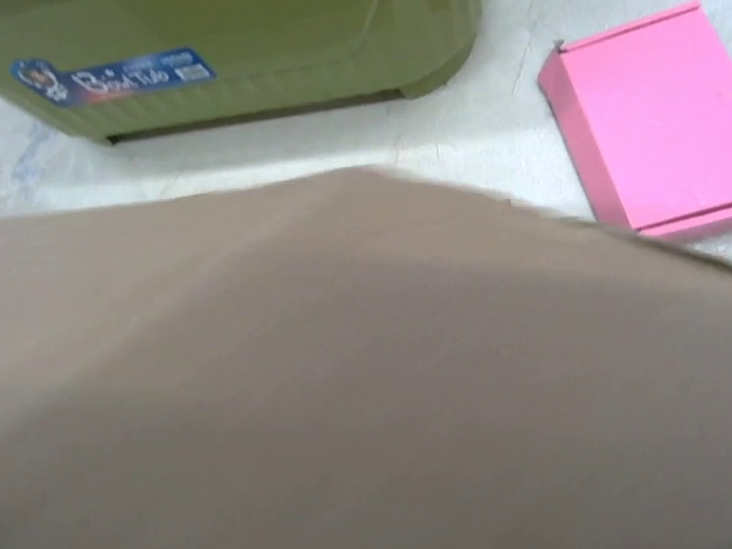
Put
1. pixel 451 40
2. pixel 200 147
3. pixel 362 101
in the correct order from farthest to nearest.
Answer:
pixel 200 147
pixel 362 101
pixel 451 40

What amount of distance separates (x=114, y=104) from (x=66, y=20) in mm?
77

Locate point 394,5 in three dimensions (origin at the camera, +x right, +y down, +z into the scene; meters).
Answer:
(0.015, -0.137, 0.265)

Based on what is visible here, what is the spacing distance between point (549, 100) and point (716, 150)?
10.0cm

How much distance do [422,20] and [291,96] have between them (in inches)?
3.90

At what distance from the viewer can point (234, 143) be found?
0.383 m

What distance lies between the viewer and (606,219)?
274mm

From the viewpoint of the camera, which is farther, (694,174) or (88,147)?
(88,147)

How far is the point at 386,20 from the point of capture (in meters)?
0.273

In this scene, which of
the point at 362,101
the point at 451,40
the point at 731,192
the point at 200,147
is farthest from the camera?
the point at 200,147

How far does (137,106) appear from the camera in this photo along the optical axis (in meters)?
0.350

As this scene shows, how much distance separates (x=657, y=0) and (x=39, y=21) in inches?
14.00

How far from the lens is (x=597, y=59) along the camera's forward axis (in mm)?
287

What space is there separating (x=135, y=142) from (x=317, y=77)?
178 mm

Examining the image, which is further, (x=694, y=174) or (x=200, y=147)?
(x=200, y=147)

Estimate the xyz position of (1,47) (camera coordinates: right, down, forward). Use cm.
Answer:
(-19.9, -12.5, 29.7)

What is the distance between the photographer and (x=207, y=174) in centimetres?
38.2

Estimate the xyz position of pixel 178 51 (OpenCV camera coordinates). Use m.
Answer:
(-0.104, -0.124, 0.296)

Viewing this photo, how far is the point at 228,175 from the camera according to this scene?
1.231ft

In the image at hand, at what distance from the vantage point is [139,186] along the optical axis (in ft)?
1.306

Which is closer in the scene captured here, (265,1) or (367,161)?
(265,1)

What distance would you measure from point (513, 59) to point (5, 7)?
0.282 metres

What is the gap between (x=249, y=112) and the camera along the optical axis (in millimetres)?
356
